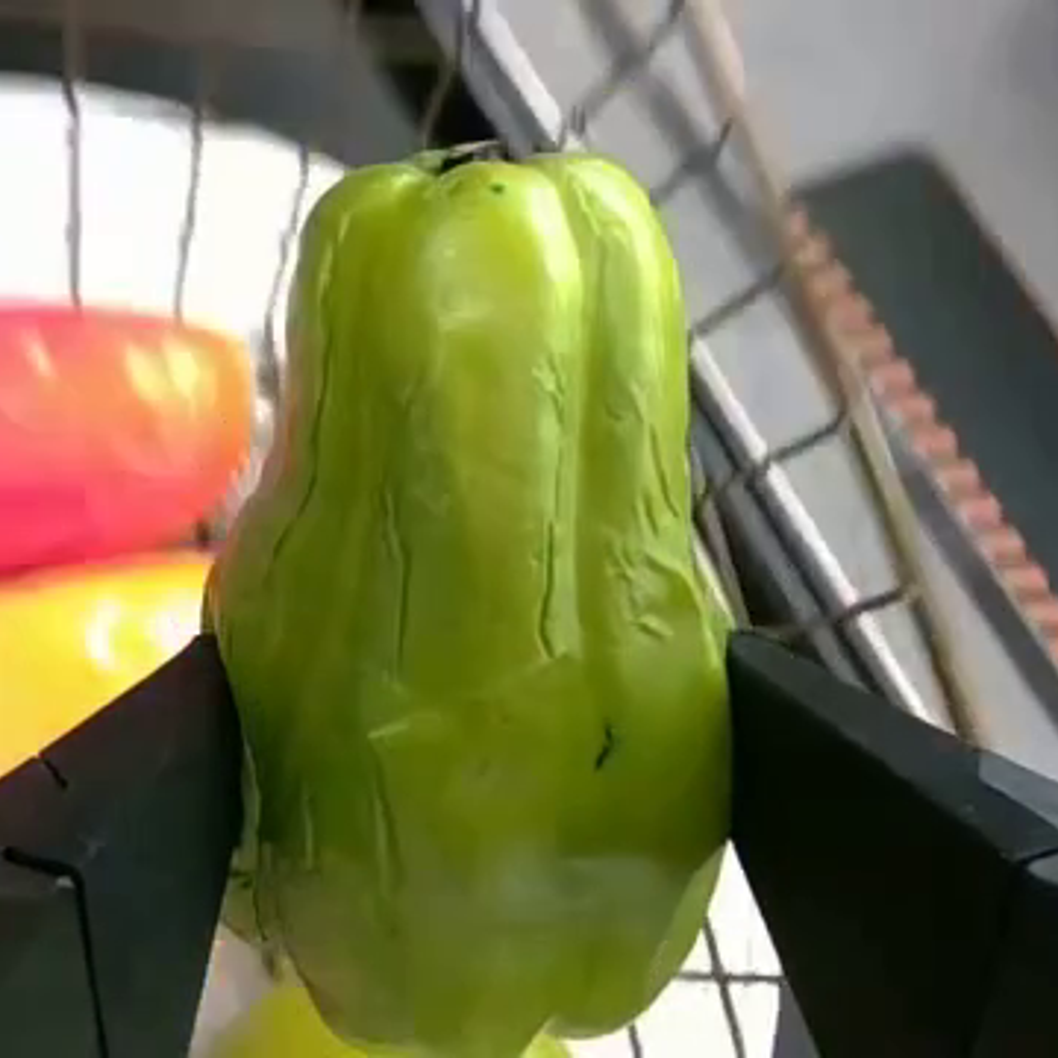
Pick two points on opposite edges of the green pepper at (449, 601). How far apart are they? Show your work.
Real span: about 5.1 cm
Edges: (207, 601), (727, 601)
Span in pixels = 727 - 207 = 520 px
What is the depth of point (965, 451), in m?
1.57
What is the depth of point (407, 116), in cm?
31.8
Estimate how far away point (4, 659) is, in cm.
17.0
